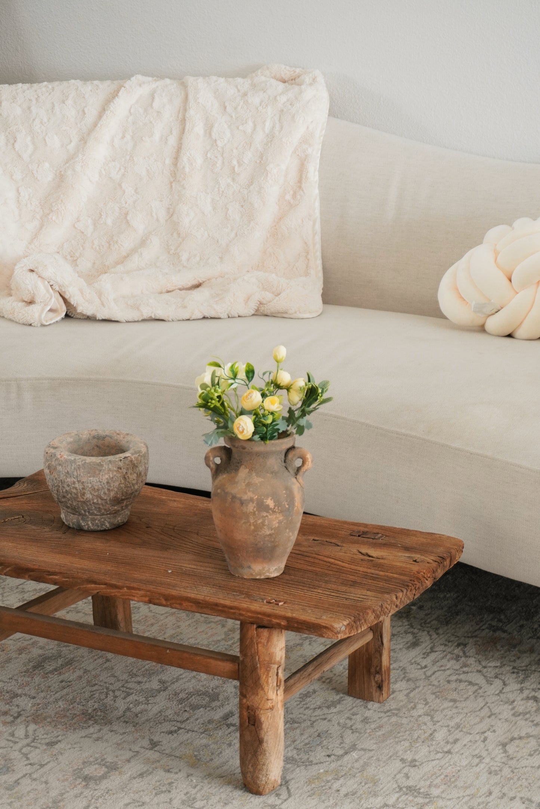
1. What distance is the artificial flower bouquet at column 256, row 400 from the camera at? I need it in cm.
Estimated at 247 cm.
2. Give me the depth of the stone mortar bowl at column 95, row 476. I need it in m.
The depth is 2.67 m.
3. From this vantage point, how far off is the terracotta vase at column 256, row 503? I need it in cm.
It's about 250 cm away.
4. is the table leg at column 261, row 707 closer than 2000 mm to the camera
No
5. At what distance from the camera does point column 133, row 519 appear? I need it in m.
Looks like 2.82 m.
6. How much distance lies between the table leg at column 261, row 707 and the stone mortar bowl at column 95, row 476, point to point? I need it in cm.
That's roughly 58 cm.
